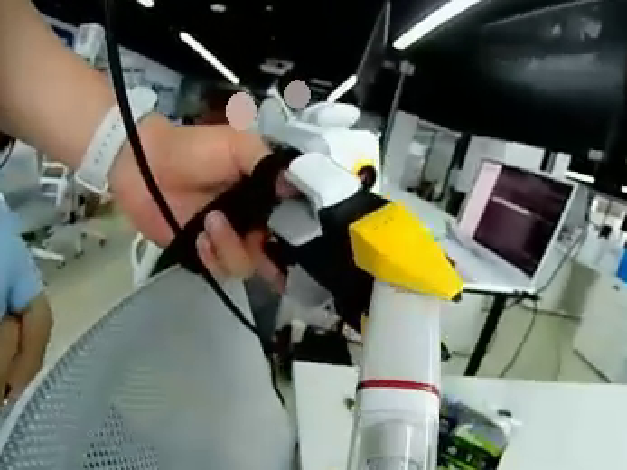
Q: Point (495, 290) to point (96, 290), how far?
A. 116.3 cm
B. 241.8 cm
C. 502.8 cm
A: B. 241.8 cm
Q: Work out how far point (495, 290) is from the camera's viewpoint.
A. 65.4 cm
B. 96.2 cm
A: A. 65.4 cm
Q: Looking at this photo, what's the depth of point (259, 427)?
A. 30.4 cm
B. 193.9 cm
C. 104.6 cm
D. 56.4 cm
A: A. 30.4 cm
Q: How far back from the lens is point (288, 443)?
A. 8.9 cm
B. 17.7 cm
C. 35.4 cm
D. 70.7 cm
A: C. 35.4 cm
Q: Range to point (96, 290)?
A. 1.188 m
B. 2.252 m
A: B. 2.252 m
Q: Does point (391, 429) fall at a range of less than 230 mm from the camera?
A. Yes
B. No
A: A. Yes
